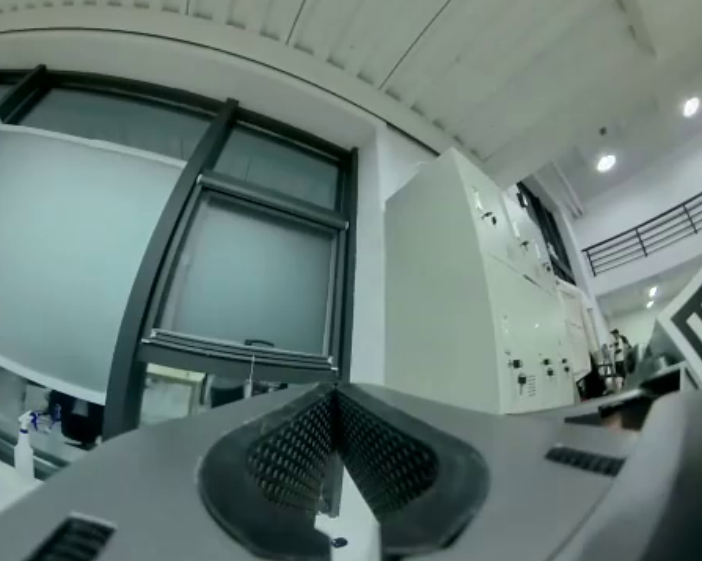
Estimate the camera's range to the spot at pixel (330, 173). Close to 168.9 centimeters.
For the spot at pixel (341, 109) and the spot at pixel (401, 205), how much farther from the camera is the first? 37.2 centimeters farther.
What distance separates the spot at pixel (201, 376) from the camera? Close to 86.6 centimeters.
